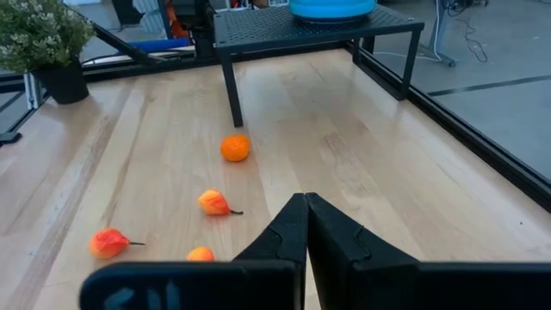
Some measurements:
1. Nearer to camera: point (118, 247), or point (407, 83)? Answer in a sentence.
Weighing point (118, 247) against point (407, 83) for camera distance, the nearer is point (118, 247).
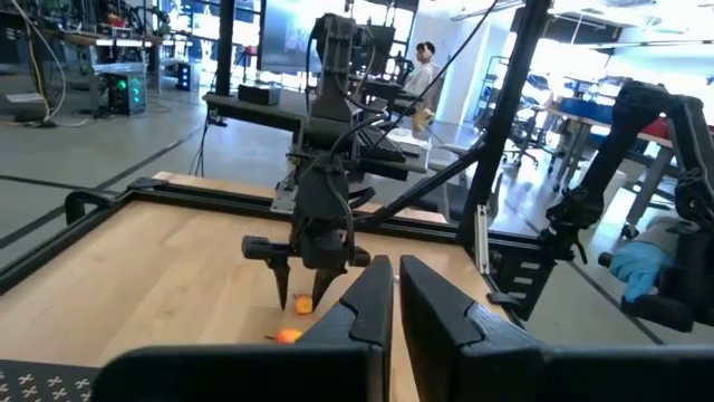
2. Nearer to camera: point (269, 94), or point (314, 212)? Answer in a sentence.
Weighing point (269, 94) against point (314, 212) for camera distance, the nearer is point (314, 212).
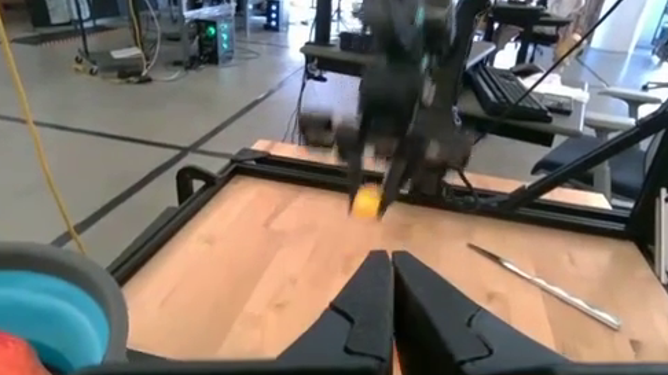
3. Nearer to camera: point (580, 298), or point (597, 114)? Answer in a sentence.
Weighing point (580, 298) against point (597, 114) for camera distance, the nearer is point (580, 298).
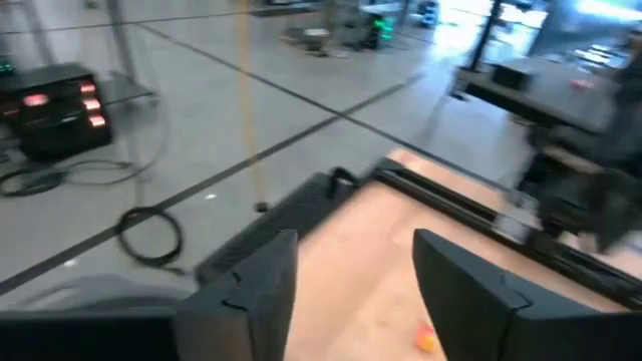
4. Nearer to camera: point (242, 219), or point (81, 144)? Answer in a sentence.
Weighing point (242, 219) against point (81, 144) for camera distance, the nearer is point (242, 219).
